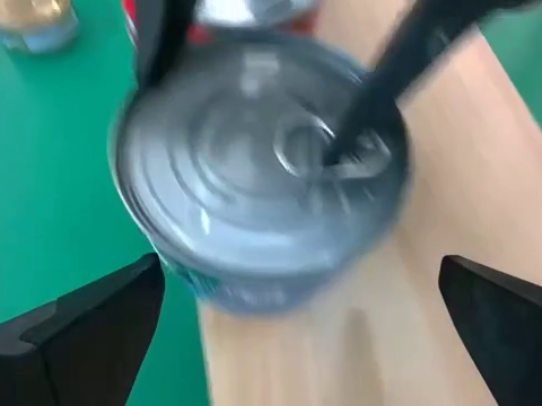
Prompt: Which is farther out, the spot at pixel (63, 148) or the spot at pixel (192, 162)? Answer in JSON.
Response: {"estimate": "spot at pixel (63, 148)"}

Prompt: Which is farther out, the spot at pixel (372, 124) or the spot at pixel (534, 24)? Answer in JSON.
Response: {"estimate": "spot at pixel (534, 24)"}

Prompt: Which is farther out, the spot at pixel (448, 353) or the spot at pixel (488, 376)? Answer in JSON.
Response: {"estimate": "spot at pixel (448, 353)"}

